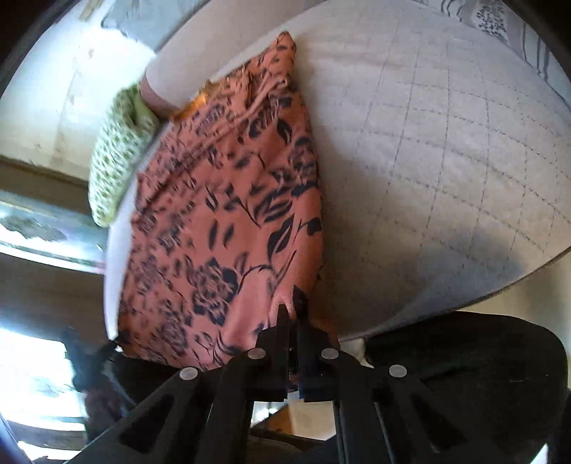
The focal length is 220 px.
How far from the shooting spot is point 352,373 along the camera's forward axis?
66 millimetres

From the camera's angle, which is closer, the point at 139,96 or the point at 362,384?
the point at 362,384

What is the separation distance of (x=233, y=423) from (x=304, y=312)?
0.07 meters

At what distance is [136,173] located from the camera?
0.64 metres

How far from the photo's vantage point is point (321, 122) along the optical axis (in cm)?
19.3

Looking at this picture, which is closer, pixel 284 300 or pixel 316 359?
pixel 316 359

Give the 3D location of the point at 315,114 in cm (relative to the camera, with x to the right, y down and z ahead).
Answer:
(3.1, -14.1, 19.9)

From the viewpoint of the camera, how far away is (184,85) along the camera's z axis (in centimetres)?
51.7

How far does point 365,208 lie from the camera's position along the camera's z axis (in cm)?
15.3

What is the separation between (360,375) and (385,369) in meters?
0.01

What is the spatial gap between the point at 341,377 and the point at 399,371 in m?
0.02

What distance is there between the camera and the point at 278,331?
0.320 ft

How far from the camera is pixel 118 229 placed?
2.206 feet

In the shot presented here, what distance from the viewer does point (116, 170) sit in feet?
2.00

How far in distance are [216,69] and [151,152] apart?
1.161 ft

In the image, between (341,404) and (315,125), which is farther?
(315,125)

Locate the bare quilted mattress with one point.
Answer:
(445, 171)

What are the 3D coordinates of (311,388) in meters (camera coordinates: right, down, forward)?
(0.009, 0.049, 0.066)
